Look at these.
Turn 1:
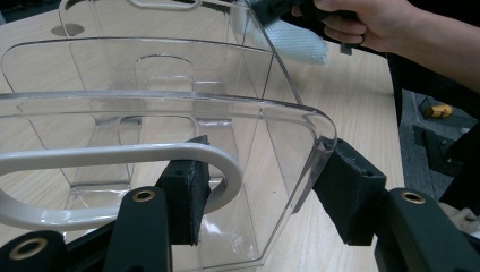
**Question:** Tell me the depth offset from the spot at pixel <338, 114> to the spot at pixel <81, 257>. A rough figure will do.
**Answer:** Around -26 cm

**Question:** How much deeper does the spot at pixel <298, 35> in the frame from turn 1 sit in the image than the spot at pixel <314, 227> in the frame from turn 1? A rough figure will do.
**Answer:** Around 7 cm

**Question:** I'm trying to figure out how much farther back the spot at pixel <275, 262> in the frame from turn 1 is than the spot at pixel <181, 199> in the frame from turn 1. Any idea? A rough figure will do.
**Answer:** Around 11 cm

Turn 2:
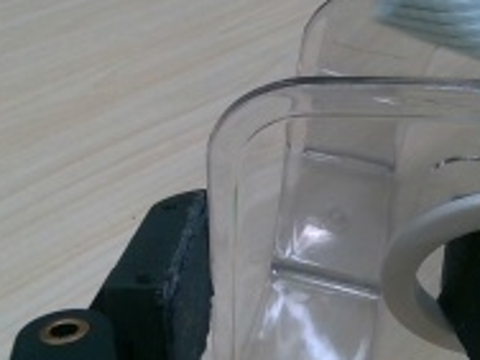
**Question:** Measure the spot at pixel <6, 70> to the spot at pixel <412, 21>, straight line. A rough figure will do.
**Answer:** Around 28 cm

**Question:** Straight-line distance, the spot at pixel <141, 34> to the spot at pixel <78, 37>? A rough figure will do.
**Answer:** Around 4 cm

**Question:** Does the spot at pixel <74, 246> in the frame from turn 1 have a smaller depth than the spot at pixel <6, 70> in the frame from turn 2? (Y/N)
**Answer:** Y

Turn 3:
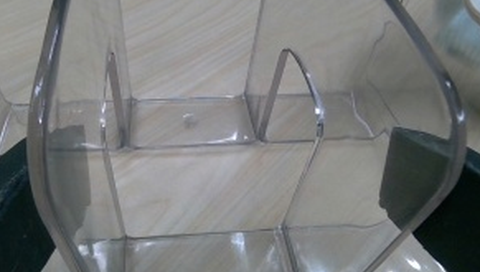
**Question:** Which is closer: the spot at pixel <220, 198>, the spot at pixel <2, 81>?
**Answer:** The spot at pixel <220, 198>

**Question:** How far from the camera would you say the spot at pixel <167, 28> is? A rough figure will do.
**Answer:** Around 29 cm

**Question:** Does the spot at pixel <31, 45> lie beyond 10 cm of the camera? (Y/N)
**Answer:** Y

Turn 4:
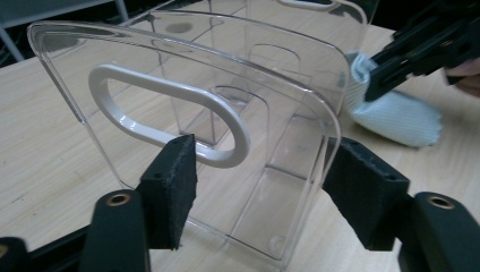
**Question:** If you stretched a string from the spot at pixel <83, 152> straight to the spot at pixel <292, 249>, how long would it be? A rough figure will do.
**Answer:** Around 22 cm

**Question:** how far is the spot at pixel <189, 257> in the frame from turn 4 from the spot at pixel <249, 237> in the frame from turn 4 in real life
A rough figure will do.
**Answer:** Around 5 cm

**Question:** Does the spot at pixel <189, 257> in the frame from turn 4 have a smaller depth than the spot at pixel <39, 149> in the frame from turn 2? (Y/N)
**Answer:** Y

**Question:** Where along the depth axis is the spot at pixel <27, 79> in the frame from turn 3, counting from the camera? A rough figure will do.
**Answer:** Around 24 cm

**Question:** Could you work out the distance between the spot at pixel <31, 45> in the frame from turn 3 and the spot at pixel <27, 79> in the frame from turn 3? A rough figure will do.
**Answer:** Around 4 cm

